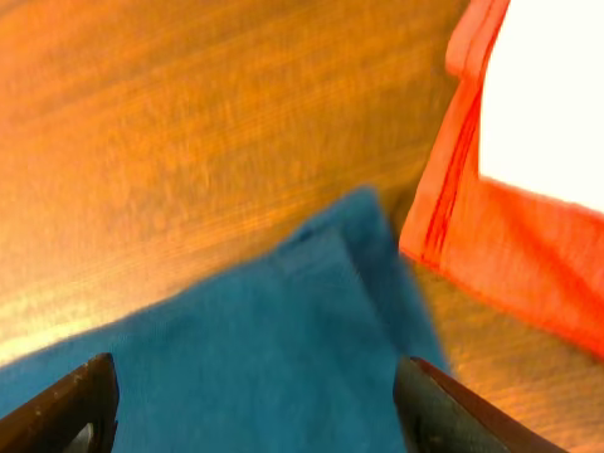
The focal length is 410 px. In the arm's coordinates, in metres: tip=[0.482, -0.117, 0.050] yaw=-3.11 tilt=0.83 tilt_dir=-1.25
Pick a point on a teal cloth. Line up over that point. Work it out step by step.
Teal cloth: at (257, 360)
Going straight down, the gripper lands at: (315, 375)
Gap right in the picture ≈ -0.023 m
Gap up in the picture ≈ 0.006 m
Picture right, in the arm's axes = (cos(yaw), sin(yaw)) = (cos(-3.11), sin(-3.11)) = (-1.000, -0.032)
Picture up, in the arm's axes = (-sin(yaw), cos(yaw)) = (0.032, -1.000)
Move = gap right × picture right + gap up × picture up = -0.023 × (-1.000, -0.032) + 0.006 × (0.032, -1.000) = (0.023, -0.005) m
Goal = tip + move = (0.482, -0.117) + (0.023, -0.005) = (0.505, -0.122) m
Distance to move = √(0.023² + (-0.005)²) = 0.024 m
Lined up to begin with (within 0.02 m)? 0.024 ≥ 0.02, so no
